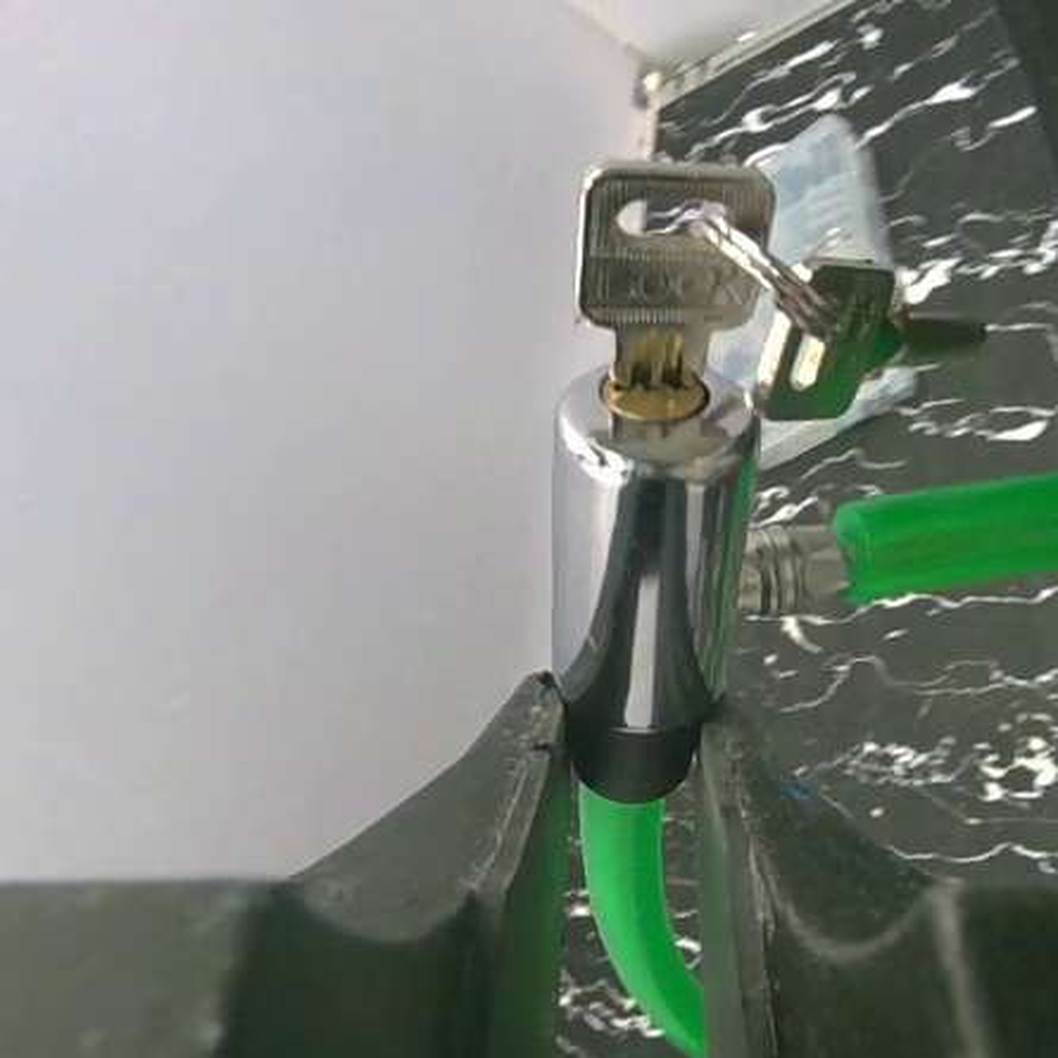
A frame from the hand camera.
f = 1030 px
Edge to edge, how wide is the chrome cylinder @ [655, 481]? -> ~2.1 cm
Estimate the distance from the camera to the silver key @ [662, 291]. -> ~9.9 cm
